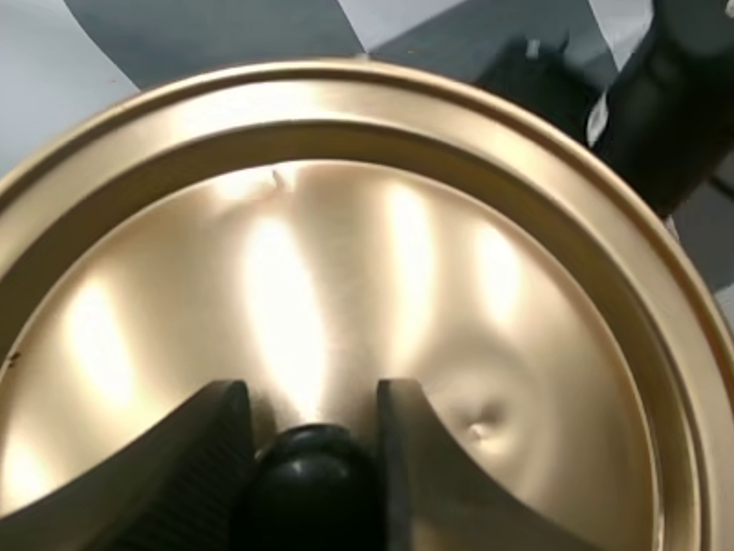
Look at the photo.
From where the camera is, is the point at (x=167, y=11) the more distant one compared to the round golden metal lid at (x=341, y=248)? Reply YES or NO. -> YES
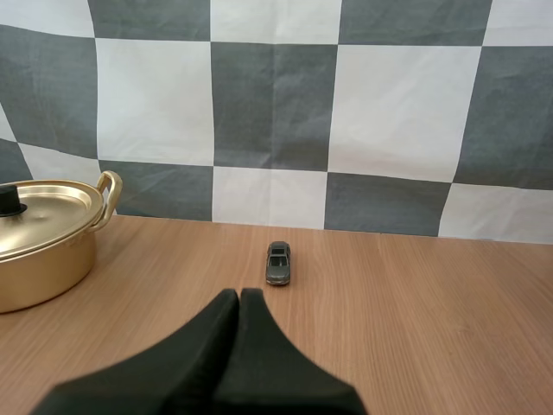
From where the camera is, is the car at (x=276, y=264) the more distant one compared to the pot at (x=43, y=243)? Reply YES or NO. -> YES
